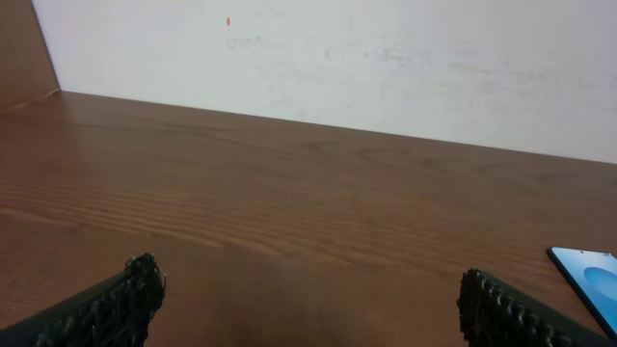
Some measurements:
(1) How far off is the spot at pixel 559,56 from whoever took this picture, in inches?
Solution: The distance from the camera to the spot at pixel 559,56 is 20.7 inches.
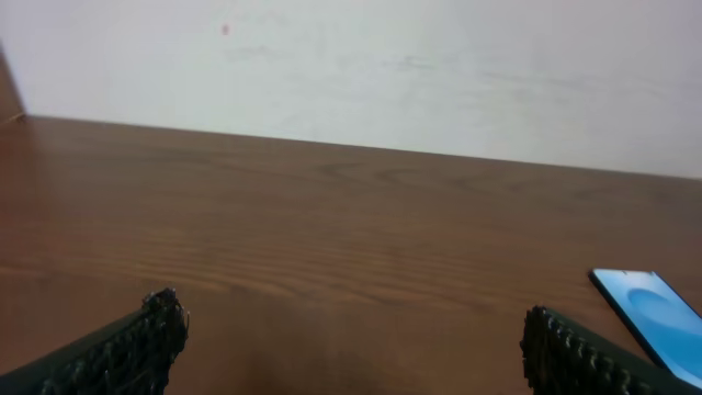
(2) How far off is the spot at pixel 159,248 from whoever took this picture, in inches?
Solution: The distance from the camera to the spot at pixel 159,248 is 13.7 inches.
